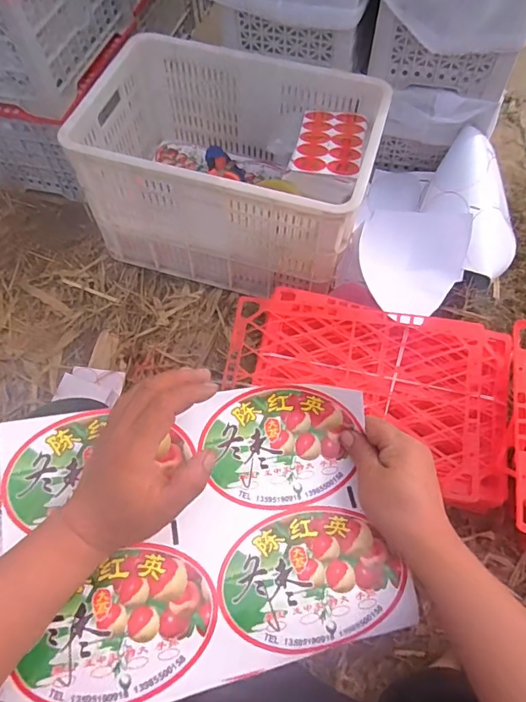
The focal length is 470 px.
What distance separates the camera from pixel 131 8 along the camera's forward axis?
1124 mm

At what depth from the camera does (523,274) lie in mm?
945

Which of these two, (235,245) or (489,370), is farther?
(235,245)

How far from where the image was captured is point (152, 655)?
1.244 feet

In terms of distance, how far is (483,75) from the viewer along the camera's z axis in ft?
2.974

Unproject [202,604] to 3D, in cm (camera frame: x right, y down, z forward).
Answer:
(-5.1, 21.4, 40.0)

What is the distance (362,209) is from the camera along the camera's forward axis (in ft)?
3.471

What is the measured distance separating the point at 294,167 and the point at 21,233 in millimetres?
660

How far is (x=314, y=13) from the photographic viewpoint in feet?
2.864

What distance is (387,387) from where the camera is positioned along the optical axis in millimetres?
772

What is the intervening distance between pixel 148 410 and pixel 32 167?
0.979 metres

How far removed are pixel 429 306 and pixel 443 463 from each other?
319mm

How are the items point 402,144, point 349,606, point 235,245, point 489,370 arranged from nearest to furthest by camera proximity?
point 349,606, point 489,370, point 235,245, point 402,144

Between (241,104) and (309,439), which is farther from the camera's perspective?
(241,104)

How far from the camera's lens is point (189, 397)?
378 mm

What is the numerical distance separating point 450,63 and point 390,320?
53.3cm

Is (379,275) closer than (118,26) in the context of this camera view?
Yes

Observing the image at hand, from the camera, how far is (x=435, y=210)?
0.965 metres

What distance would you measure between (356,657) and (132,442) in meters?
0.618

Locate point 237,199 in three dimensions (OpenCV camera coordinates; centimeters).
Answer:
(-4.3, -25.3, 79.0)

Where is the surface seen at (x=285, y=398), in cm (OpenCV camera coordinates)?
(2.2, 4.7, 46.9)

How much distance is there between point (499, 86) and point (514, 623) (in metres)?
0.945

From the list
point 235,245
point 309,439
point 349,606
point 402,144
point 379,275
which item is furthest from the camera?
point 402,144
